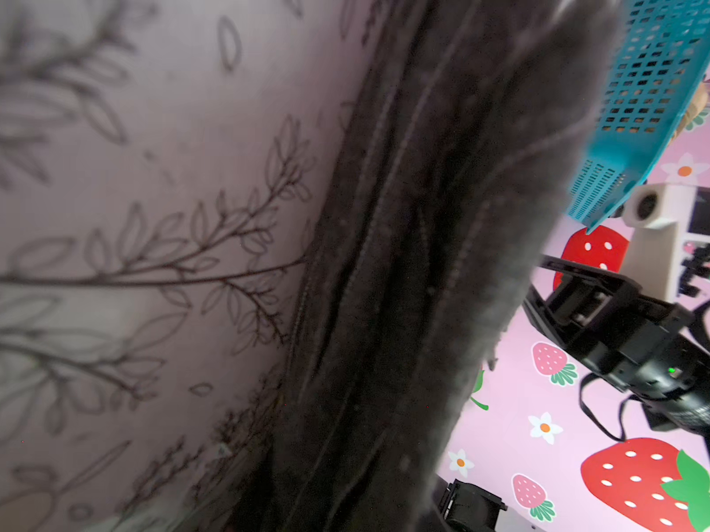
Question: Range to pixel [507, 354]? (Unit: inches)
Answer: about 27.4 inches

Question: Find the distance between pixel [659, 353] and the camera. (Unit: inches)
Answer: about 8.0 inches

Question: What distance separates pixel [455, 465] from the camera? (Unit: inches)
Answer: about 29.2 inches

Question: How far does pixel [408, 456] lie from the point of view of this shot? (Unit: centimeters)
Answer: about 5.1 centimeters

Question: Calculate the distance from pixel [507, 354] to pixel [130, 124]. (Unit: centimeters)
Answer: about 78.8 centimeters

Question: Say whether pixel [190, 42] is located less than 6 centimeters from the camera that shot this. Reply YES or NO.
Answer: YES

